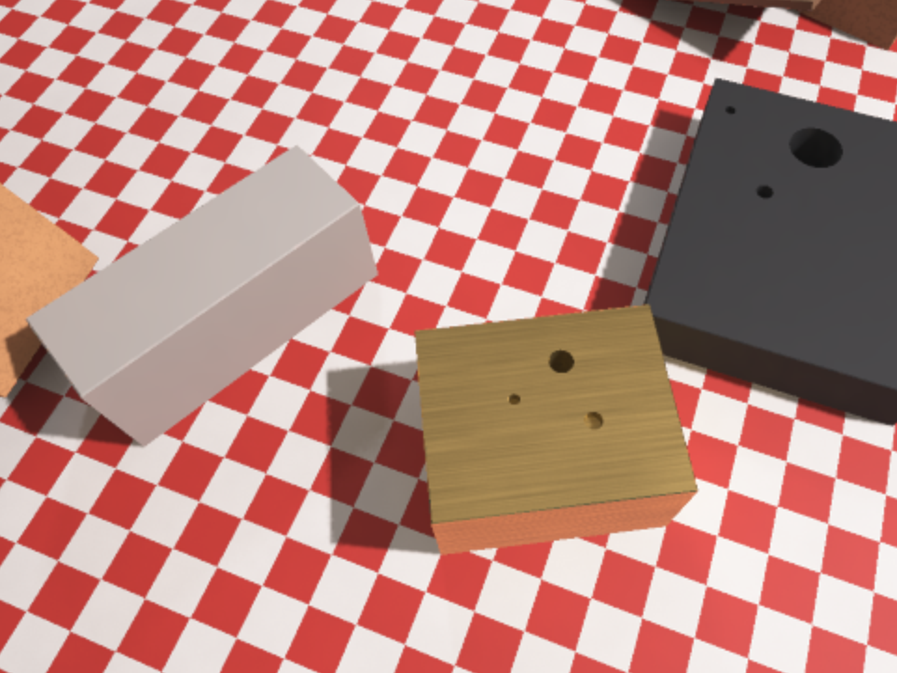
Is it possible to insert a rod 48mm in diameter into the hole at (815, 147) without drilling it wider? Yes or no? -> no
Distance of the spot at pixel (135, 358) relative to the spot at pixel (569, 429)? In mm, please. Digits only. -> 176
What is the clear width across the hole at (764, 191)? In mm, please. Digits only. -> 9
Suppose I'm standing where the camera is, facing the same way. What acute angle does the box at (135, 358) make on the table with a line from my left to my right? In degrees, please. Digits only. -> 41
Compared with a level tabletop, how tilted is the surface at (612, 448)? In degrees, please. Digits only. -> 0
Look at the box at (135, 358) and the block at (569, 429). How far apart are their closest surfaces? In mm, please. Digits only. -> 65
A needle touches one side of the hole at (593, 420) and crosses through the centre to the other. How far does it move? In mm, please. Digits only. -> 7
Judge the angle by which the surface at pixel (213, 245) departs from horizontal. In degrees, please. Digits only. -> 0
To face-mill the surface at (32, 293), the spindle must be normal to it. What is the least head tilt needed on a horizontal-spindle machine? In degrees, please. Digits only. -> 26
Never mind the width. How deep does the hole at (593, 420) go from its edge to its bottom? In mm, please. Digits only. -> 5
